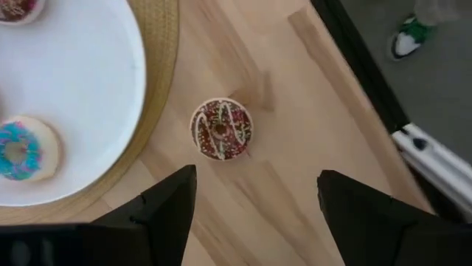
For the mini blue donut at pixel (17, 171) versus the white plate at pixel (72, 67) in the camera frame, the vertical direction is down.
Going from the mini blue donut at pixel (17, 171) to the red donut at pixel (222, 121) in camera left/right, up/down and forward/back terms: 14.9 cm right, 3.6 cm up and 0.9 cm forward.
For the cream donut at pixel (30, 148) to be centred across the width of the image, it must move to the right.
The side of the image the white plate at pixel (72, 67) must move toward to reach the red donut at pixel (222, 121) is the right.
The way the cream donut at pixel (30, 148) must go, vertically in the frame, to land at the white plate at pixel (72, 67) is up.
